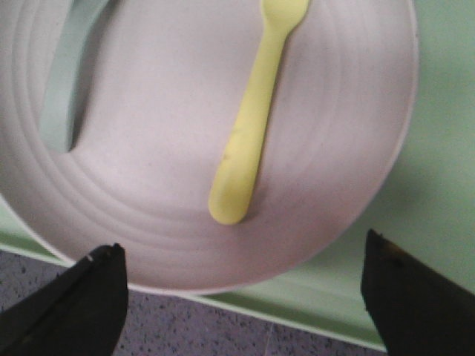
Prompt: to reach the plate at pixel 148,148 do the jaws go right? Reply YES or NO.
Response: NO.

Prompt: to reach the tray at pixel 438,148 do the jaws go right? Reply YES or NO.
Response: YES.

Prompt: The fork at pixel 252,126: how far above or below the gripper axis, as the wrist camera sees it (m)? A rough figure will do. Use signs: + is down.
Response: -0.02

Prompt: In the end effector's frame, what displacement reaches the spoon at pixel 67,81 (m)? A rough figure will do. Count right and down and forward as positive.
Response: [-0.09, -0.05, 0.10]

